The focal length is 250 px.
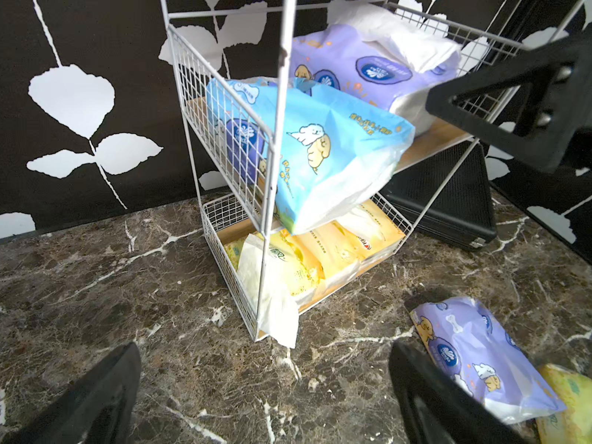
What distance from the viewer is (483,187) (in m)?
0.560

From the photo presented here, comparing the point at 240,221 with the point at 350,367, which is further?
the point at 240,221

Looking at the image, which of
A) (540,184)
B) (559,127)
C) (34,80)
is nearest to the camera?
(559,127)

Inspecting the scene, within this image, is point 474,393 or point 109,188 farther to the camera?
point 109,188

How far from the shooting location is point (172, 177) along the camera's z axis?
19.02 inches

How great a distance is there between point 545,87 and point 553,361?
44.8cm

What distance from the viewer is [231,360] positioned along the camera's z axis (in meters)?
0.341

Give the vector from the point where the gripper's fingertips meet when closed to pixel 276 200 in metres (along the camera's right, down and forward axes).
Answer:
(-0.002, -0.061, 0.063)

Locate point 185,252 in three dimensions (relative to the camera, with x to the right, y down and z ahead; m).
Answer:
(-0.198, 0.050, 0.424)

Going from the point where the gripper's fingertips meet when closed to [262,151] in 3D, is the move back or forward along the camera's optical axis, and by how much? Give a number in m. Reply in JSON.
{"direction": "forward", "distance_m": 0.067}

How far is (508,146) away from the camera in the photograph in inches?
6.41

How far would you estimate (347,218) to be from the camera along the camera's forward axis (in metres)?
0.432

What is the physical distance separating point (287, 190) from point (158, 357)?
1.029 ft

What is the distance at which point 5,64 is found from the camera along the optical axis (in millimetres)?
261

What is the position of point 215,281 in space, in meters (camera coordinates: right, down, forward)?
(-0.135, 0.092, 0.404)

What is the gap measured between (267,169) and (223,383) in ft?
0.993

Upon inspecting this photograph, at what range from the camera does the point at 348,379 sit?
356 mm

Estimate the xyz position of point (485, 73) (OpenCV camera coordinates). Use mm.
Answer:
(115, -85, 164)

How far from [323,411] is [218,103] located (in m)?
0.355

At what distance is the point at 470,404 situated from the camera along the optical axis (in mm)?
69

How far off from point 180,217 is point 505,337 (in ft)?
1.786

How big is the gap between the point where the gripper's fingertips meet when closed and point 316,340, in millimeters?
307

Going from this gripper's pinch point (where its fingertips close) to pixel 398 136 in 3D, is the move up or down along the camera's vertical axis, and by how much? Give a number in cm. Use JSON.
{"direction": "up", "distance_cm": 10.3}

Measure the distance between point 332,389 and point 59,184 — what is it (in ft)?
1.735

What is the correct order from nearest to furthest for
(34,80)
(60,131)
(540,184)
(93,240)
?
(34,80)
(60,131)
(93,240)
(540,184)

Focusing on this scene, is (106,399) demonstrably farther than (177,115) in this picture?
No

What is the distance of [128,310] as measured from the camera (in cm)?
35.2
